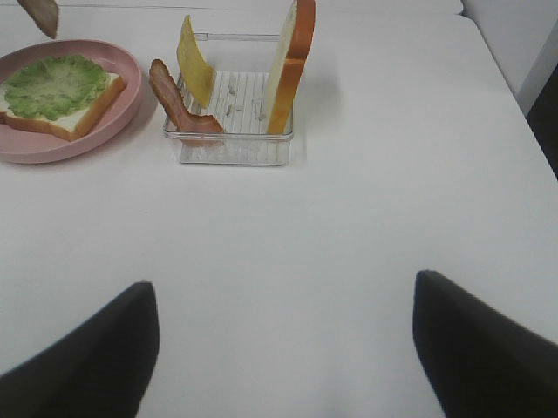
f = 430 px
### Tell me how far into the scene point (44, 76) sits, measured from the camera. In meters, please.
0.528 m.

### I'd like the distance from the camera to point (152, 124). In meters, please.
0.516 m.

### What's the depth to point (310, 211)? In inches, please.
17.1 in.

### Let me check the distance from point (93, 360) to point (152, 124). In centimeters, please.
46.3 cm.

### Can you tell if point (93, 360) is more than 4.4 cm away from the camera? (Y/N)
Y.

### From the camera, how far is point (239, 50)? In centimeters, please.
56.5 cm.

